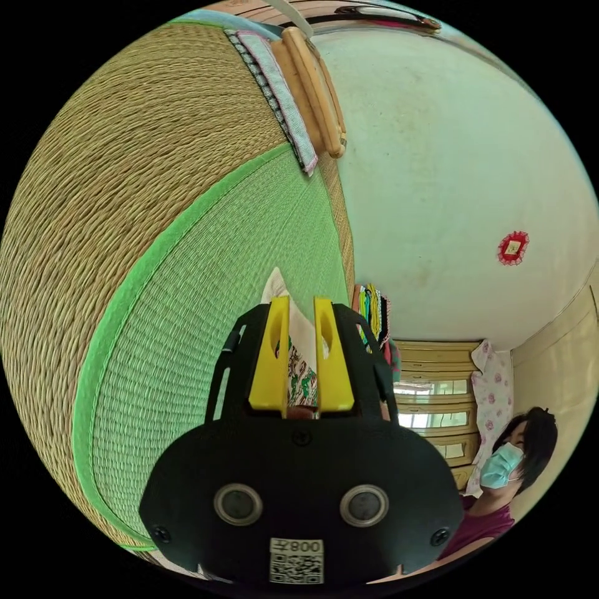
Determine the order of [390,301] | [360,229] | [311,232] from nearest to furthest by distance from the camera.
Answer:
1. [311,232]
2. [360,229]
3. [390,301]

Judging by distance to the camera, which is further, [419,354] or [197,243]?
[419,354]

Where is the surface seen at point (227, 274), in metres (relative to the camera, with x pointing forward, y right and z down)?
(0.193, -0.089, -0.034)

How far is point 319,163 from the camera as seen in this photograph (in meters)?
0.496

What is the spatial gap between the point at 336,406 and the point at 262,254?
24.2cm

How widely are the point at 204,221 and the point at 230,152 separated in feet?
0.361

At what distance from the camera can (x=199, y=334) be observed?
0.159 metres

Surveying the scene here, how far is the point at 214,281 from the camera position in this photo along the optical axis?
176 millimetres

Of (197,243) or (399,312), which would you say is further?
(399,312)

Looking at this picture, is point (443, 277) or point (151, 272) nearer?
point (151, 272)

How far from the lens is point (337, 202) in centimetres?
73.6

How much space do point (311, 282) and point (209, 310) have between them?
32.7 centimetres

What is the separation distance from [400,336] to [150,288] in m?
2.611

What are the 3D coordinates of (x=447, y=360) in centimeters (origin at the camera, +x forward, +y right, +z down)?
(187.7, 202.2, 79.9)

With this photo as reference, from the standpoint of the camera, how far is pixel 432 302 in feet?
4.779

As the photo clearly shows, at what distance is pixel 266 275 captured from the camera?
272 mm

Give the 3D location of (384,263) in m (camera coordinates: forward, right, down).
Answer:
(1.262, 0.639, -0.310)

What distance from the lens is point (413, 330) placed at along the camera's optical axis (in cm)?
198.3

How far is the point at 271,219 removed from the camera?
10.64 inches

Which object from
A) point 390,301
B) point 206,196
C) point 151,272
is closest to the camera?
point 151,272

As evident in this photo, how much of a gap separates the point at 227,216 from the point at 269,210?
0.103 m

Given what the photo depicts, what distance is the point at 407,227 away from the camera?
0.937m

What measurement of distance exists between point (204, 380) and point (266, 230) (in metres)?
0.228
